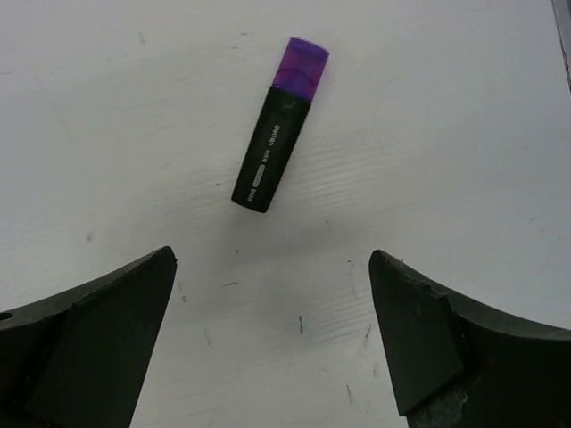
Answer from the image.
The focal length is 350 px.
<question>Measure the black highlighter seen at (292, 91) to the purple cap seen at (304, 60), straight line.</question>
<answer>0.020 m</answer>
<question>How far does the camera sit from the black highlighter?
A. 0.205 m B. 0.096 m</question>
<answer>A</answer>
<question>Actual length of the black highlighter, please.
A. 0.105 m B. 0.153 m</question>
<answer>A</answer>
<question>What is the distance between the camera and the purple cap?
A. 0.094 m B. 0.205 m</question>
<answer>B</answer>
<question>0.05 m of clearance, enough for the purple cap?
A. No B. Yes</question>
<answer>B</answer>
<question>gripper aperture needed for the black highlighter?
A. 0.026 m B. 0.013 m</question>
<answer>A</answer>
